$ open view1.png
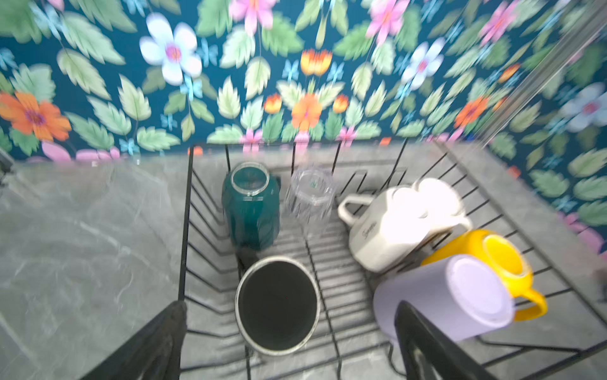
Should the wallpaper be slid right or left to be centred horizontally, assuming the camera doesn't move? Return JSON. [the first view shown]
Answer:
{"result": "right"}
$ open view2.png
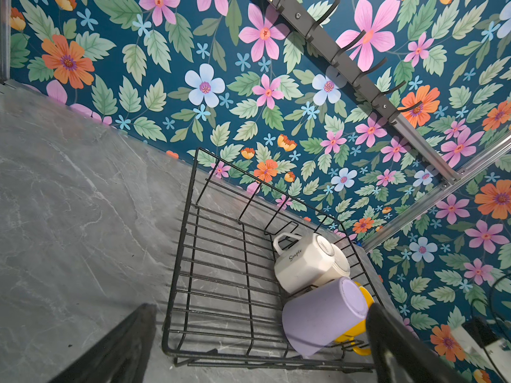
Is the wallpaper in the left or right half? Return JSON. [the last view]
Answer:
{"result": "right"}
